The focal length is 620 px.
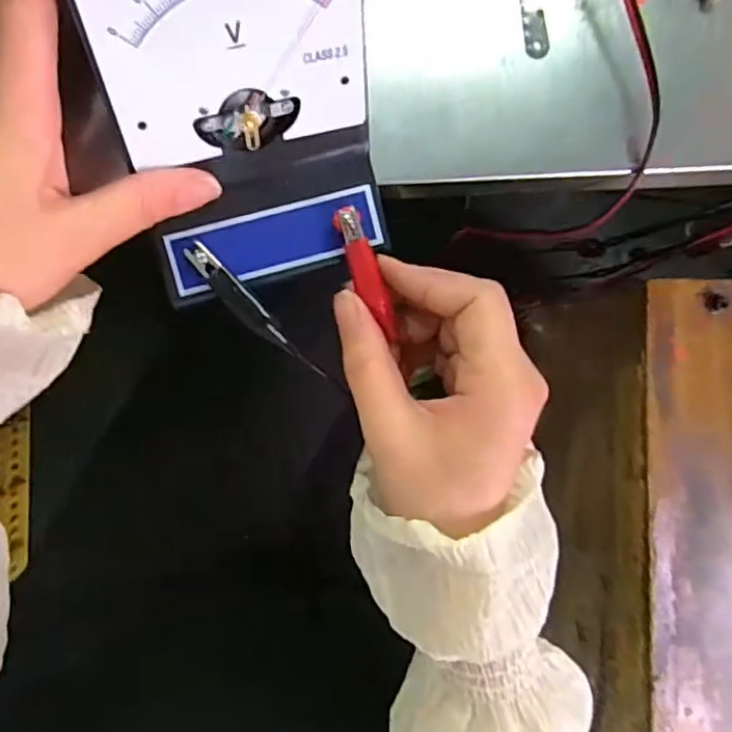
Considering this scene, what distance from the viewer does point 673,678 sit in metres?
0.45

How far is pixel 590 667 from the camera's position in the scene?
52.3 cm

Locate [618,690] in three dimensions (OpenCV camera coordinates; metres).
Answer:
(0.181, 0.235, 0.485)

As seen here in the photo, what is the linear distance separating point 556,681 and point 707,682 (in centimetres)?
20.8

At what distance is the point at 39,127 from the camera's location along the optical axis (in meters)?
0.19

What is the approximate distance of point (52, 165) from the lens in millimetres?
199

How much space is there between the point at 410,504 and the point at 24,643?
0.35 meters

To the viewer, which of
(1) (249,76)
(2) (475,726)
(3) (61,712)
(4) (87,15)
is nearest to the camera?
(4) (87,15)

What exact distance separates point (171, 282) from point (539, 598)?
8.40 inches

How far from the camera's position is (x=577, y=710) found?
1.069 ft

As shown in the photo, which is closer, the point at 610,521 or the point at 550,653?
the point at 550,653

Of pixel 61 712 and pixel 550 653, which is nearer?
pixel 550 653

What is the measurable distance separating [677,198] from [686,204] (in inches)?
0.51

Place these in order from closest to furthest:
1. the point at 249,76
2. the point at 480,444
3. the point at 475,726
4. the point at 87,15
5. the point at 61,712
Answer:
the point at 87,15 < the point at 249,76 < the point at 480,444 < the point at 475,726 < the point at 61,712

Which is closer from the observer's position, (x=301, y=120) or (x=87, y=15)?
(x=87, y=15)

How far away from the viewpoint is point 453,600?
26.3 centimetres

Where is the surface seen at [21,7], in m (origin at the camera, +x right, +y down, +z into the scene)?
(-0.105, -0.109, 0.172)

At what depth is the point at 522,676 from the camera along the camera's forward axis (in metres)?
0.30

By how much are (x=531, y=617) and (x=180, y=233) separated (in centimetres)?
22.4

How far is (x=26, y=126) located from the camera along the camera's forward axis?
185 millimetres

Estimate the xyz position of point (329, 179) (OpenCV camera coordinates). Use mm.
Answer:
(-16, -79, 252)

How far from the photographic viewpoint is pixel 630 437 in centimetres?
45.8

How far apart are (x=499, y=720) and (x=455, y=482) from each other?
0.13 meters
